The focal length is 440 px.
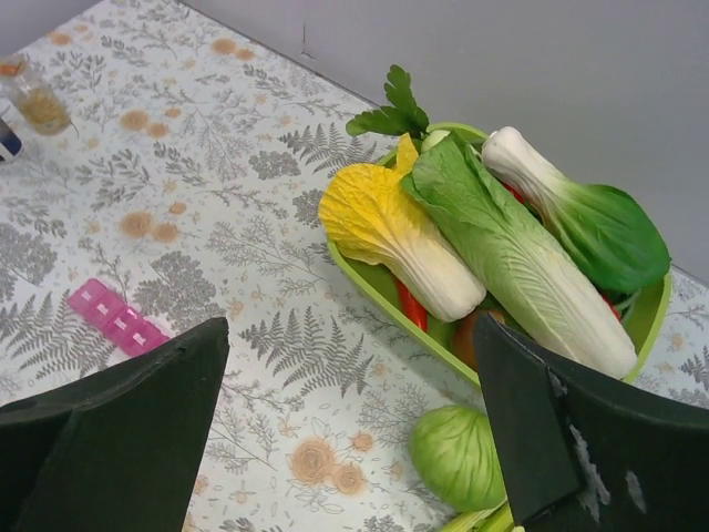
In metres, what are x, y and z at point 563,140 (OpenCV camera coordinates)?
(0.271, -0.170, 0.562)

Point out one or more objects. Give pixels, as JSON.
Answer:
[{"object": "small clear bottle", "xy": [39, 102]}]

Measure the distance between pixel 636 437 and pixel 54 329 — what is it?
57.3 cm

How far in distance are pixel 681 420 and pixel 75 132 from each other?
741mm

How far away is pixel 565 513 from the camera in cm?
8.4

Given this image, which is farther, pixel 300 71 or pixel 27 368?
pixel 300 71

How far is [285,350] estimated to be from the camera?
499 millimetres

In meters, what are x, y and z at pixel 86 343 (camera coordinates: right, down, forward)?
(-0.301, 0.081, 0.485)

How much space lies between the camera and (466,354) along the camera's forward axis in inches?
17.84

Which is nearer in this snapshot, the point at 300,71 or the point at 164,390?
the point at 164,390

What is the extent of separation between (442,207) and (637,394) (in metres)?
0.345

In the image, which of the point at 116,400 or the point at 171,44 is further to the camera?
the point at 171,44

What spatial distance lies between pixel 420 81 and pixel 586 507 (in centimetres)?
62.5

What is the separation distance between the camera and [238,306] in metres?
0.519

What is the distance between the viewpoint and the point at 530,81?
1.727ft

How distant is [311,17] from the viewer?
0.637 metres

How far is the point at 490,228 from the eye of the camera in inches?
16.04

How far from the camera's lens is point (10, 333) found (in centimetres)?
48.3
